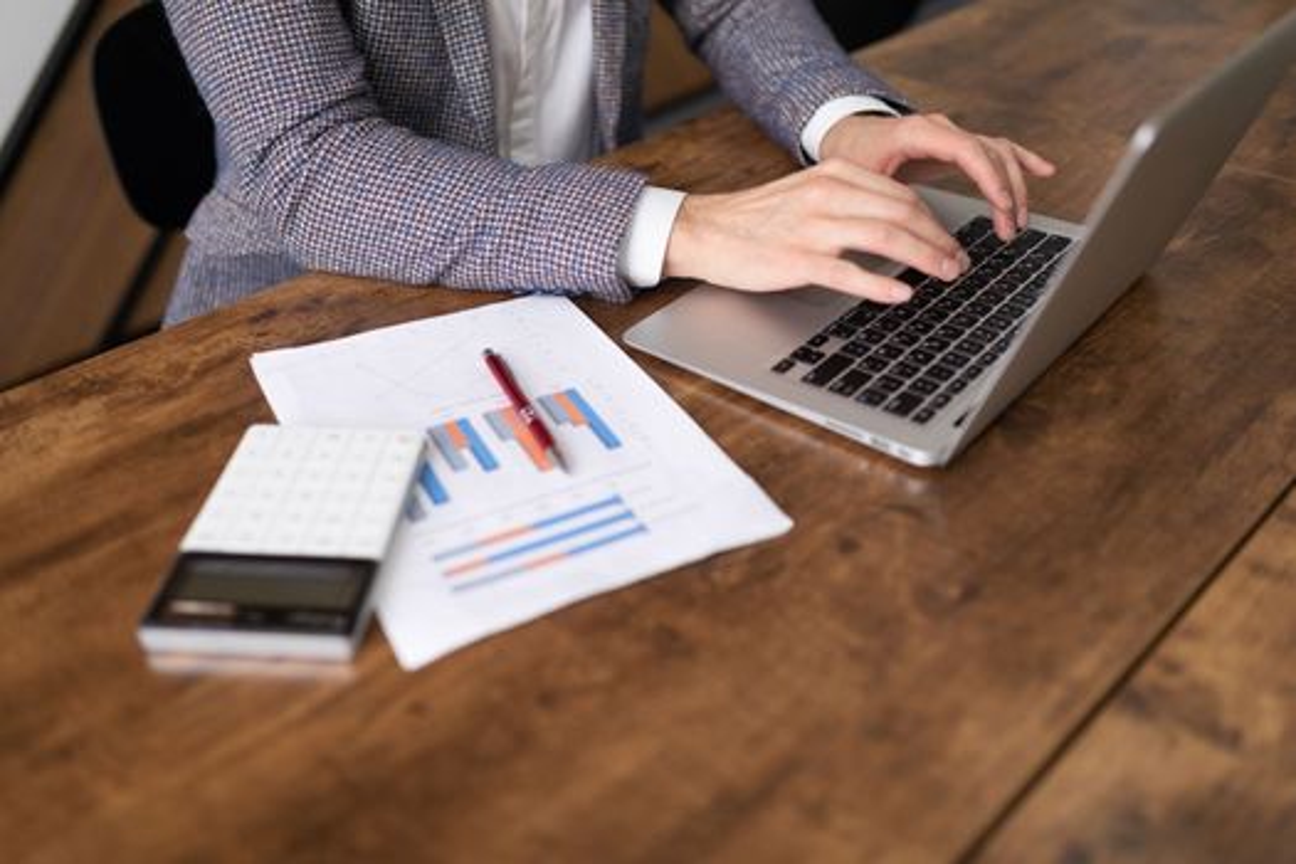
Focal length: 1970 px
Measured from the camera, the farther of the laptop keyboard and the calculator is the laptop keyboard.
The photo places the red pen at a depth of 117.8 cm.
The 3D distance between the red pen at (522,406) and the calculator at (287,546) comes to 18.4 cm.
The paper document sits 112.9 cm from the camera.
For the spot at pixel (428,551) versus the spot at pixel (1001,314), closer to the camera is the spot at pixel (428,551).
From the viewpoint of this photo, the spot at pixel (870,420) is 115.5 cm away.
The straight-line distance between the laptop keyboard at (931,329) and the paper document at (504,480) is 29.7 cm.
